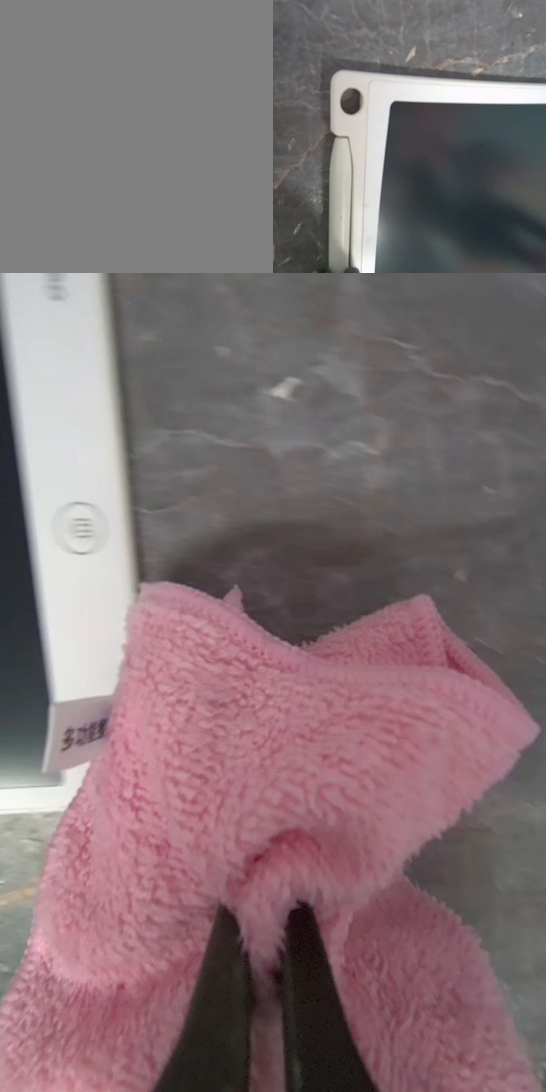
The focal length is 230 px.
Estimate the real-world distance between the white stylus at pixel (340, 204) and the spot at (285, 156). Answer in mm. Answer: 27
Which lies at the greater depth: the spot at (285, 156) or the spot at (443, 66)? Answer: spot at (443, 66)
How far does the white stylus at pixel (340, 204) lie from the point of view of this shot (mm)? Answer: 82
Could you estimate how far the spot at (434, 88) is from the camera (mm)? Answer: 95
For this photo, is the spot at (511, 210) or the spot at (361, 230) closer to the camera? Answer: spot at (361, 230)
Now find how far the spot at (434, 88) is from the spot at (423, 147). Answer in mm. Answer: 21
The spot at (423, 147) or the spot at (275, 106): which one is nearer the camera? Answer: spot at (275, 106)
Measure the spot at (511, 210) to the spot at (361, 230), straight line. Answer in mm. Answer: 81
